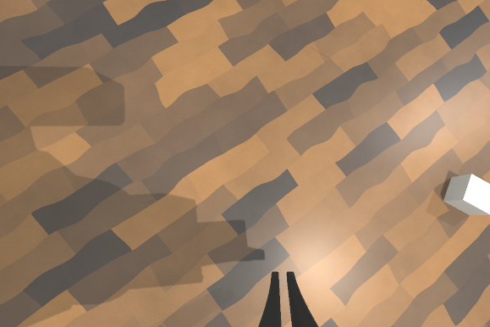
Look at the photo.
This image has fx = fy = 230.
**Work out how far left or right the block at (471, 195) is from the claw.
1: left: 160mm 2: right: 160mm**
2

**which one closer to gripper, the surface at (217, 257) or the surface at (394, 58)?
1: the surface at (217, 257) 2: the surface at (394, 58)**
1

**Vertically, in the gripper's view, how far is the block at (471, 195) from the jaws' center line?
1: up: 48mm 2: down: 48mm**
1

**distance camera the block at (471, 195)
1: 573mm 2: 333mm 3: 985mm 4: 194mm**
4

